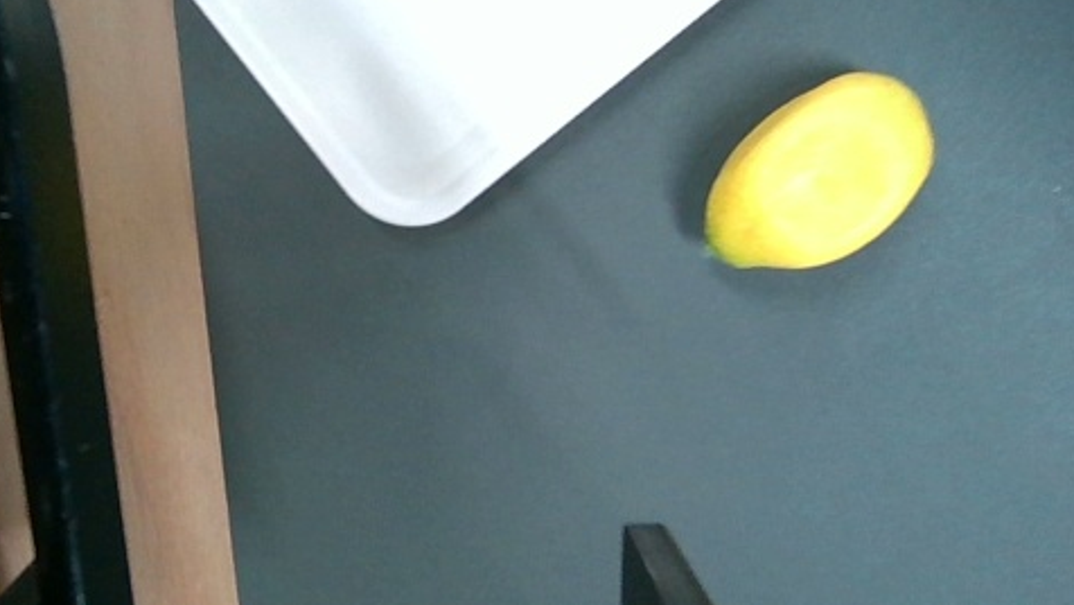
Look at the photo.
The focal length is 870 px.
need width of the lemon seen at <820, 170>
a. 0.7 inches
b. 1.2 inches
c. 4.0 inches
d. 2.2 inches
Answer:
d. 2.2 inches
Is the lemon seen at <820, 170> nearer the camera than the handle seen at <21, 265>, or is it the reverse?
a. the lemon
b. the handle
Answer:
b. the handle
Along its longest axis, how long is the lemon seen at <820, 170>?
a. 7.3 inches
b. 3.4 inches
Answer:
b. 3.4 inches
